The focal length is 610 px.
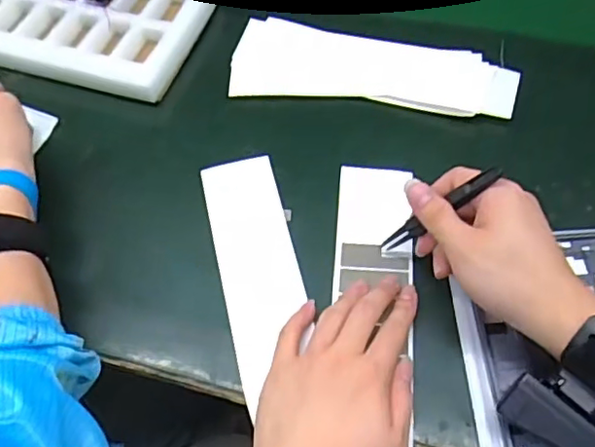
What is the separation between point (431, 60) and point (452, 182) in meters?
0.187

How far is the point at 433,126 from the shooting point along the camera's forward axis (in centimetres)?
52.0

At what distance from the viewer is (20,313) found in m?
0.347

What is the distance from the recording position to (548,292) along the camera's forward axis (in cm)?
35.0

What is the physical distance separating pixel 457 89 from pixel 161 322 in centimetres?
31.4

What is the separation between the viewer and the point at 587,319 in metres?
0.340

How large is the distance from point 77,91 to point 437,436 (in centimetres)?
42.4

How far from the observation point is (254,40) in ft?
1.892

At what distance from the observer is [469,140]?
513 millimetres

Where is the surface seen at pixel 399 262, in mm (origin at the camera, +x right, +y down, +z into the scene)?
(75, 29, 451)

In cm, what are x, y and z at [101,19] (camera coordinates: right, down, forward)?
(-18.6, -19.3, 58.0)

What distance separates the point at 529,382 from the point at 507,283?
59mm

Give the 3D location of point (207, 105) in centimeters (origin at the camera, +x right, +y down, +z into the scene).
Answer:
(-8.0, -10.4, 54.1)

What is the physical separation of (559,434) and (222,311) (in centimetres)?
23.1

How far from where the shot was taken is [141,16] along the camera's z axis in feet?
1.907

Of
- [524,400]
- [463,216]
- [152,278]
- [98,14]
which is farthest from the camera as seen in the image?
[98,14]

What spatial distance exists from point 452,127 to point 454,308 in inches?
6.70

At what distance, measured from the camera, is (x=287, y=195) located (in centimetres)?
48.7

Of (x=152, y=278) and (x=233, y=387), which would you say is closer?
(x=233, y=387)

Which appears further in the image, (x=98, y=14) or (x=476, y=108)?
(x=98, y=14)

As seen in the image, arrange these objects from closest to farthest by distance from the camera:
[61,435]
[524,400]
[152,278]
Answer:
1. [61,435]
2. [524,400]
3. [152,278]

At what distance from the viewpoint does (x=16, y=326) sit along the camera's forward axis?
33.4 centimetres

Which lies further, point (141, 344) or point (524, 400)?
point (141, 344)
